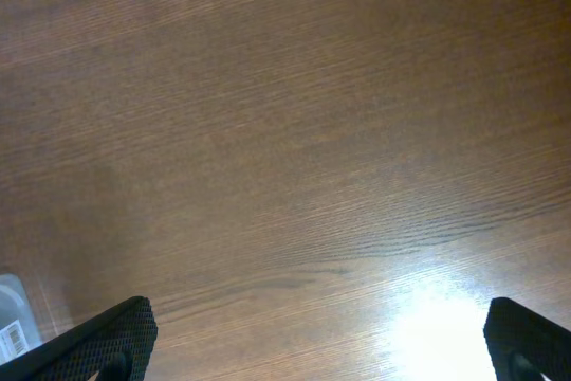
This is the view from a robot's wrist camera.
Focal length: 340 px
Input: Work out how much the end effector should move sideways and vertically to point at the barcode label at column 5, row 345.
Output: Left: 27.3 cm; down: 17.6 cm.
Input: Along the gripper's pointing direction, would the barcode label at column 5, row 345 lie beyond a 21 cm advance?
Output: No.
